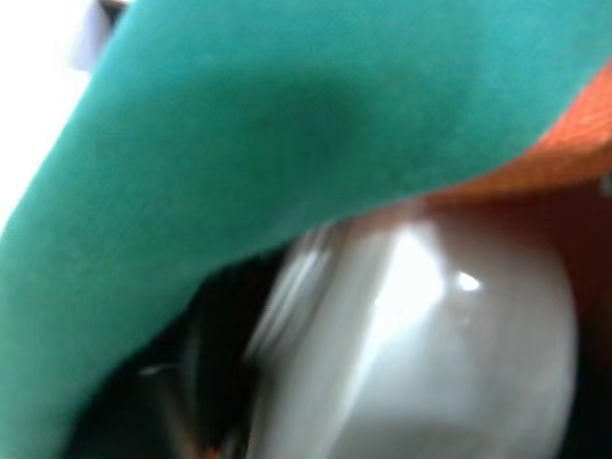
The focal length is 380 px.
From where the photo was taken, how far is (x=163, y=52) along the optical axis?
38 millimetres

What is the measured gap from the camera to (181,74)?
1.46 inches

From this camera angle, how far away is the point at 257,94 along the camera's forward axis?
0.124ft

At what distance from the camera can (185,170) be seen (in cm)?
3.9

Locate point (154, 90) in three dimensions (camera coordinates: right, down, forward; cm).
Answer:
(-1.5, -1.4, 3.8)

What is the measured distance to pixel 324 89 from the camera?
1.56 inches

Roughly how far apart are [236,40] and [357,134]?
1.6 cm

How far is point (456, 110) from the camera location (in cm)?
4.2

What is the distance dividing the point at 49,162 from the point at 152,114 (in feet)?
0.05

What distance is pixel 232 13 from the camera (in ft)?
0.12

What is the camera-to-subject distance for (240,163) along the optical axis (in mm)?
41

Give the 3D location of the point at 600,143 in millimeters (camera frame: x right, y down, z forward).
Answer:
(37, -11, 47)

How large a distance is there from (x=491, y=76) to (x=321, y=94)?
1.9 cm

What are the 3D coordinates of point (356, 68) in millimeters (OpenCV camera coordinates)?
(5, -17, 40)

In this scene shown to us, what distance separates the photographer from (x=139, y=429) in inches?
2.07
